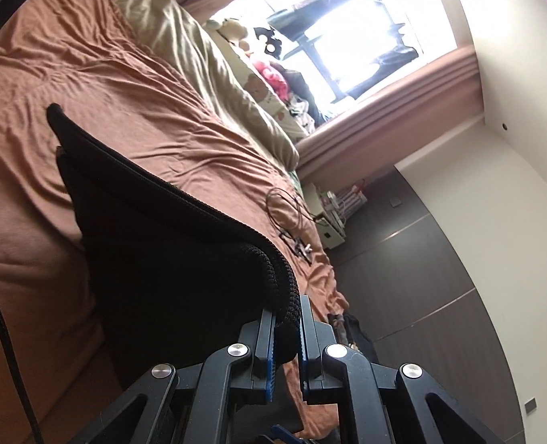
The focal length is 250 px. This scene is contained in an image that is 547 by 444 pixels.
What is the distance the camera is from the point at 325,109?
1924mm

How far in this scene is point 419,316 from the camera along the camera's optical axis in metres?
1.325

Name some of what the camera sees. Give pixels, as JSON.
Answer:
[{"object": "bright window", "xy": [367, 36]}]

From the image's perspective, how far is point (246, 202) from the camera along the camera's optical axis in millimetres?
734

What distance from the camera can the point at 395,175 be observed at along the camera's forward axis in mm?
1944

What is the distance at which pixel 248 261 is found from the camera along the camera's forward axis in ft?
0.383

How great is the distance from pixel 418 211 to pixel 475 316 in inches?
35.87

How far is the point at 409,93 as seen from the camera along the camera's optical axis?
1.377 meters

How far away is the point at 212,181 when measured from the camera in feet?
2.066

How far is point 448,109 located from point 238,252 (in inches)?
85.74

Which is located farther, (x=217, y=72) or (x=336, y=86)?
(x=336, y=86)

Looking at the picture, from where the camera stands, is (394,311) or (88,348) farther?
(394,311)

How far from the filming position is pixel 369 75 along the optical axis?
5.600ft

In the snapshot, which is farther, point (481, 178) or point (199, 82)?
point (481, 178)

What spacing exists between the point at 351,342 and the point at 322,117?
1735 mm

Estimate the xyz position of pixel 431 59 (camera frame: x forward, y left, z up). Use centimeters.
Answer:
(130.6, -119.4, 129.6)

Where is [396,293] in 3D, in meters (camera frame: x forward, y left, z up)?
(1.515, -0.861, -0.493)

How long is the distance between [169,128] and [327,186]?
5.092 ft
